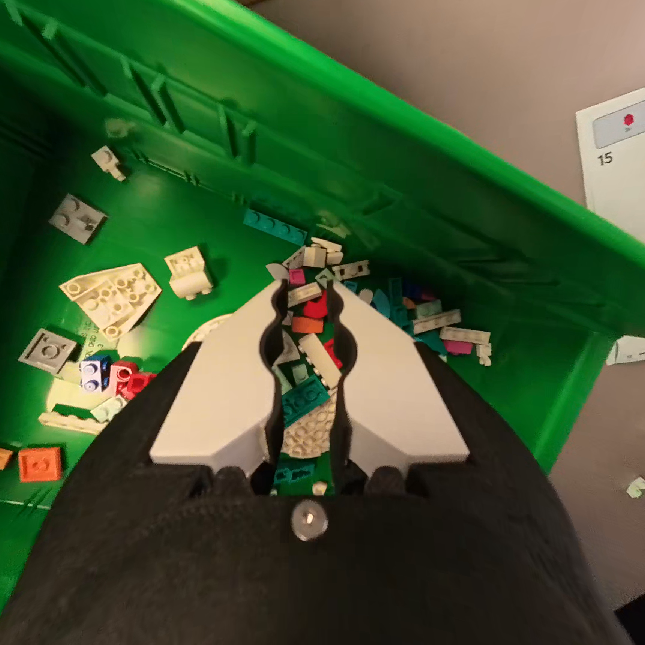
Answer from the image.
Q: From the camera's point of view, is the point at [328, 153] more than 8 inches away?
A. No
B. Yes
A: A
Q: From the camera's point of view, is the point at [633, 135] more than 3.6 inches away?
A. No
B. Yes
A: B
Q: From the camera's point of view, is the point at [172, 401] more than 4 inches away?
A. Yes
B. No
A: B
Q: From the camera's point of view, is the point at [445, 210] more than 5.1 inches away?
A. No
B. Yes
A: A
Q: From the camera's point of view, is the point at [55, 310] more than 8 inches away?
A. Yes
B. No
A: B
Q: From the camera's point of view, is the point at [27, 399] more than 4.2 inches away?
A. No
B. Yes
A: B
